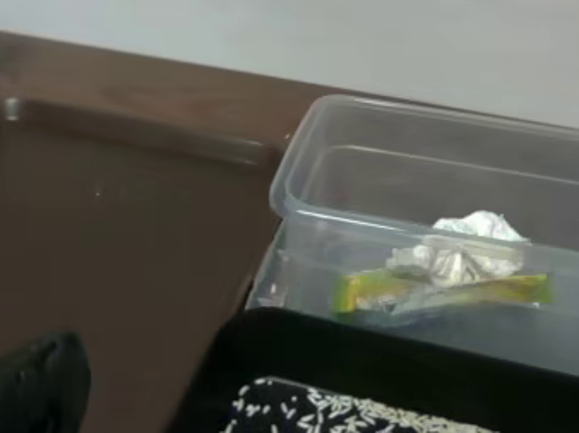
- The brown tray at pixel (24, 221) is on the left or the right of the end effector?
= left
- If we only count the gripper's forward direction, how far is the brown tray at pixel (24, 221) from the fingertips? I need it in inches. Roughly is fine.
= 10
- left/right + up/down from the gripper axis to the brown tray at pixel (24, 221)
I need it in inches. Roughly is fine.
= left 9 / down 4
